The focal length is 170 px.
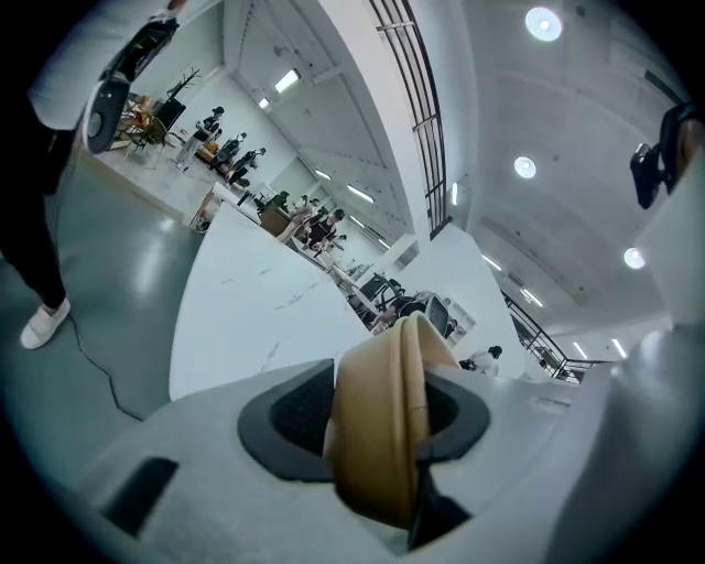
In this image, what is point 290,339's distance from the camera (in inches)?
11.95

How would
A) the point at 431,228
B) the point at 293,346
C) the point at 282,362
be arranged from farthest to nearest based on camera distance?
the point at 431,228
the point at 293,346
the point at 282,362

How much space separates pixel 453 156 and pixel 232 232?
16.308ft

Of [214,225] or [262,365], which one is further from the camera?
[214,225]

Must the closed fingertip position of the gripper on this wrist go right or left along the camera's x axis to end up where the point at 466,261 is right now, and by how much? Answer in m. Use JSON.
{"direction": "right", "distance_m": 3.029}

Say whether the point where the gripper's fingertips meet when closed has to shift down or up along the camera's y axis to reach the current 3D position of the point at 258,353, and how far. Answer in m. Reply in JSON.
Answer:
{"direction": "down", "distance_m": 0.056}

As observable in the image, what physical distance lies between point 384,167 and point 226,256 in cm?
356.9

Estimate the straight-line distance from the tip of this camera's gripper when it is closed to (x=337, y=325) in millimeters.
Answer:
462

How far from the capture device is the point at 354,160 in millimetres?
3518

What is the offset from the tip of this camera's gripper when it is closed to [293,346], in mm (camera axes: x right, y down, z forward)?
(-128, 75, 187)

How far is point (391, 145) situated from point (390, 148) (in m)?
0.042

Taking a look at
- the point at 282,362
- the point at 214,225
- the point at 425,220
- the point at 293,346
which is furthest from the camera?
the point at 425,220

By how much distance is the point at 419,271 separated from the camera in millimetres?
4502

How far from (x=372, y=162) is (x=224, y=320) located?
12.886 ft

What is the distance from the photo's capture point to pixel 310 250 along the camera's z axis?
253.8cm

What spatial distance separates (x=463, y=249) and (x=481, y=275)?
3.003 feet

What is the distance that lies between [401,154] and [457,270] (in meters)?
3.282

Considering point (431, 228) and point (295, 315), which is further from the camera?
point (431, 228)

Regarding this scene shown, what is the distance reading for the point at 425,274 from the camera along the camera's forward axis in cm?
438.9

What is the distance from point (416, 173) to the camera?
252.8 cm

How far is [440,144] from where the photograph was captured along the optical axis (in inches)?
99.43

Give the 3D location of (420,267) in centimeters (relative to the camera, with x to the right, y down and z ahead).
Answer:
(182.6, -36.4, 453.0)

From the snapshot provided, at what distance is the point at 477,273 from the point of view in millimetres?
3850

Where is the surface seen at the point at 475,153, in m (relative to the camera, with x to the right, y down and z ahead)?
(3.075, -3.260, 3.106)

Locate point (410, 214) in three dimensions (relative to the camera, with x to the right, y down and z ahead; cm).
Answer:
(113.9, -137.8, 325.5)

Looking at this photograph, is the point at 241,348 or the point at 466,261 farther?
the point at 466,261

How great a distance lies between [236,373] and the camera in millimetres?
160
